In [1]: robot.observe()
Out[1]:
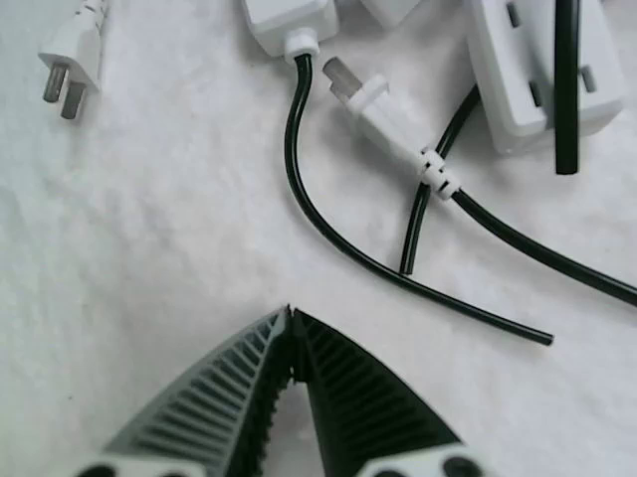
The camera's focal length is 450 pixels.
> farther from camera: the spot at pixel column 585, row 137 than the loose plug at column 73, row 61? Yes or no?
no
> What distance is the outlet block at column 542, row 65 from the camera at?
0.107m
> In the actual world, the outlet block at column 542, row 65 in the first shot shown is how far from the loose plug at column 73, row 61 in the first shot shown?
0.134m
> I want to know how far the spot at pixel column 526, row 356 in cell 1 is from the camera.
0.117m
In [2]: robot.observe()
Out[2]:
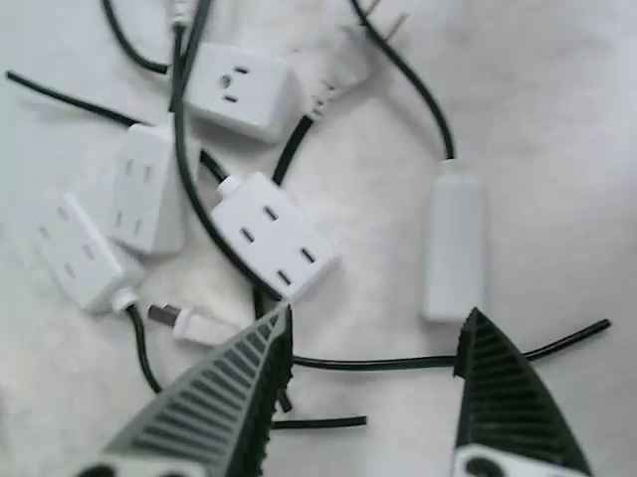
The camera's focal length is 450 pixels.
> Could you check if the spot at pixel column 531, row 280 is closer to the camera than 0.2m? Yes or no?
yes
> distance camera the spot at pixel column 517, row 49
0.158m
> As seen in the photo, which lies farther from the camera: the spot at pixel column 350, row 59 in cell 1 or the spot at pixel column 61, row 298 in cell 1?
the spot at pixel column 61, row 298 in cell 1
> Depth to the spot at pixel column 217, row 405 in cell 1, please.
0.091m
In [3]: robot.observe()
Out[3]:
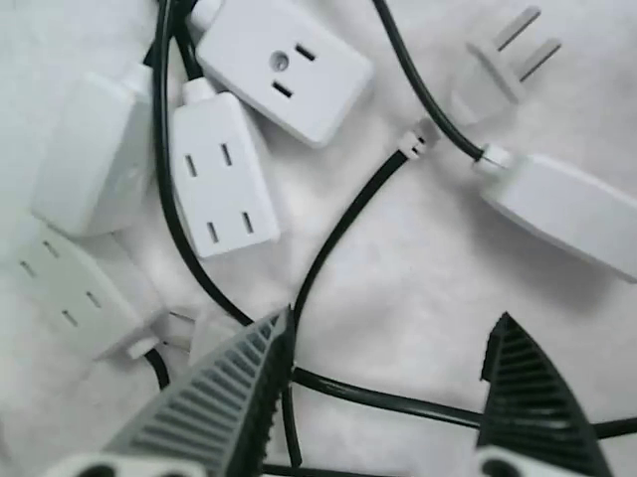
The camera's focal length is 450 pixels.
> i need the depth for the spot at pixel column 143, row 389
0.168m
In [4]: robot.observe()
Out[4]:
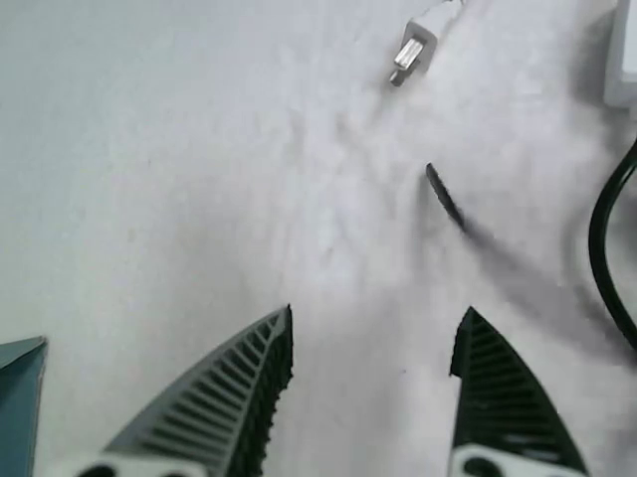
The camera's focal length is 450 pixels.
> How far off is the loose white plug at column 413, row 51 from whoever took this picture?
0.152m
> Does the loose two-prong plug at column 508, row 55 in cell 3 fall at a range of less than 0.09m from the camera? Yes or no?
no
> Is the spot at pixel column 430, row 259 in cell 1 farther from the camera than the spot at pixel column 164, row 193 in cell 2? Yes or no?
no
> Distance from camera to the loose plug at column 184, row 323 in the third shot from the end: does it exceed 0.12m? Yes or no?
yes
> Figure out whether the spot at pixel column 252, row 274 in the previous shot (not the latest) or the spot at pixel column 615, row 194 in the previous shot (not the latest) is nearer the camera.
the spot at pixel column 615, row 194 in the previous shot (not the latest)
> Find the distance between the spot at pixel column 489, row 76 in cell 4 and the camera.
0.158m
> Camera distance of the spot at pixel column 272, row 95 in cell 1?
0.139m
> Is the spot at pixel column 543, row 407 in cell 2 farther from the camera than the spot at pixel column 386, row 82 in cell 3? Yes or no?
no
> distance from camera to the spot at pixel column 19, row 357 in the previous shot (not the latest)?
0.170m
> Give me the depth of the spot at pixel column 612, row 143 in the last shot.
0.140m
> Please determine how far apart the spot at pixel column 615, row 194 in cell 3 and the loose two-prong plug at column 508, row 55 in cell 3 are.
0.050m
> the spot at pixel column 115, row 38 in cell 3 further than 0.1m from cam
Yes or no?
yes
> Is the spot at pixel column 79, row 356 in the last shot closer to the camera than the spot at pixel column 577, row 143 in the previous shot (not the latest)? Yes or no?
no
